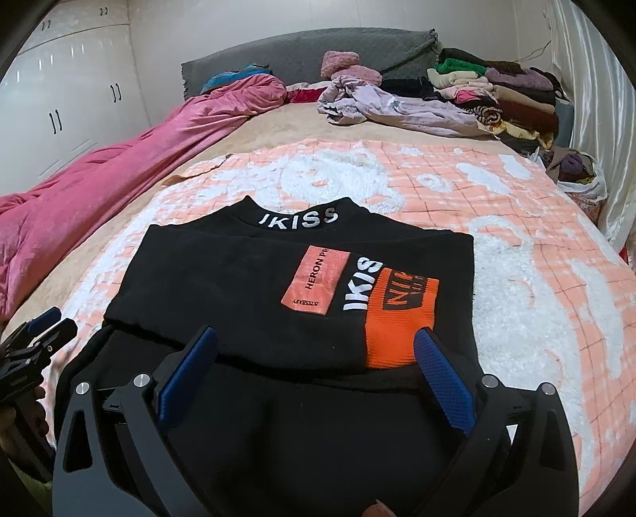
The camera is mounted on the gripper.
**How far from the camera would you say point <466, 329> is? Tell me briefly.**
6.1 inches or so.

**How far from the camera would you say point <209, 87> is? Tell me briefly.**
55.5 inches or so.

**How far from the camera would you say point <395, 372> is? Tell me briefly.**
5.6 inches or so.

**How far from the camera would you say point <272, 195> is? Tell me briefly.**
14.3 inches or so.

